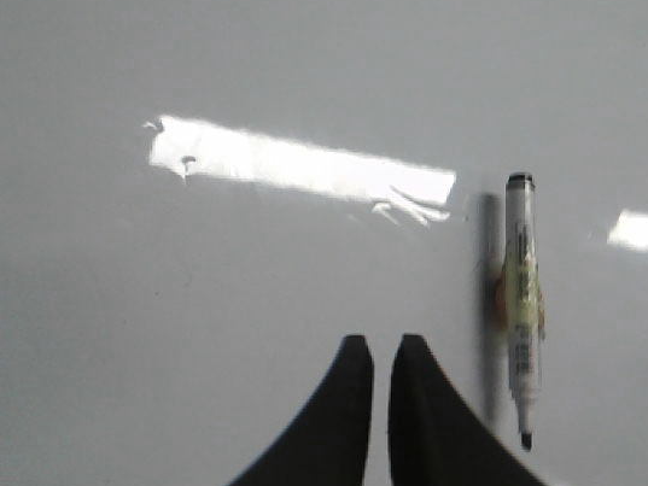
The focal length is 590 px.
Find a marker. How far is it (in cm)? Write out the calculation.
Pixel: (520, 265)
Endpoints: (516, 174), (532, 444)
Span in the image = √((532 − 516)² + (444 − 174)²) = 270 px
True span ≈ 13.3 cm
Distance from the camera = focal length × true span ÷ span in the image = 590 × 13.3 ÷ 270 = 29.1 cm
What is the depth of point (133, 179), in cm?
23.2
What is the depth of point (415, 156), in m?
0.30
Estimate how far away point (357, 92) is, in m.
0.29
